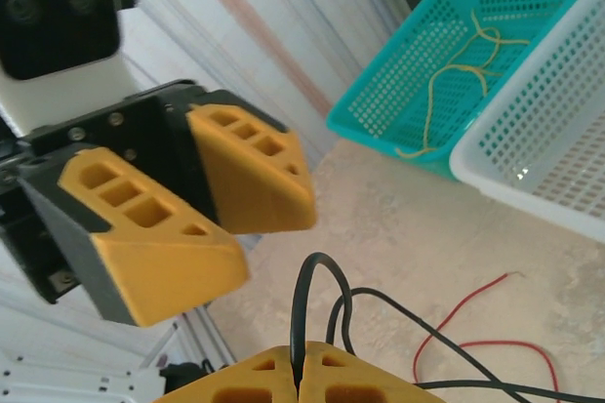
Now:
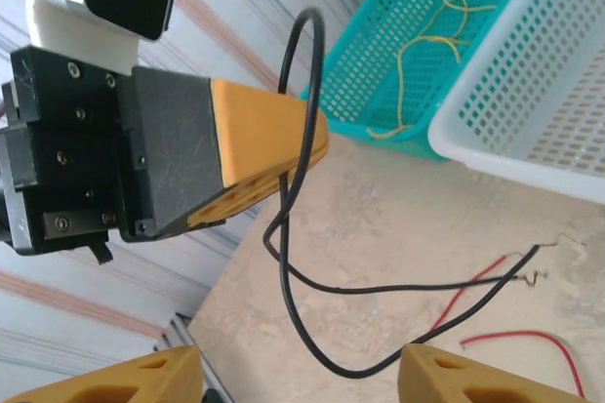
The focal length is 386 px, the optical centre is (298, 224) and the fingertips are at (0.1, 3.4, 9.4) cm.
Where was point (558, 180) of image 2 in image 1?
[557, 215]
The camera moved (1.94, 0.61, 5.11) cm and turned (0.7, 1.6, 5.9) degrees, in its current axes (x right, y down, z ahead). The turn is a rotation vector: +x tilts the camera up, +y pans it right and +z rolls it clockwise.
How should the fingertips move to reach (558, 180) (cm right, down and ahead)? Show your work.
Same point in image 1: (557, 215)
Lens distortion: small
With the camera's turn undone = (557, 215) rotated by (-0.7, -1.6, -5.9) degrees = (540, 194)
Shift in x = 540 - 558 = -18 px
Pixels from centre = 540 - 298 = 242 px
Depth = (focal length · move right - pixels from centre · move ahead) / shift = (386 · 1.94 - 242 · 5.11) / (-18) = (748.84 - 1236.62) / (-18) = -487.78 / (-18) = 27.1 cm
Right of the camera ≈ 18.6 cm
Down from the camera ≈ -3.2 cm
From the fingertips = (right, down, depth) - fingertips = (18.6, -3.2, 27.1) - (0.1, 3.4, 9.4) = (18.5, -6.6, 17.7) cm
Between the fingers? no
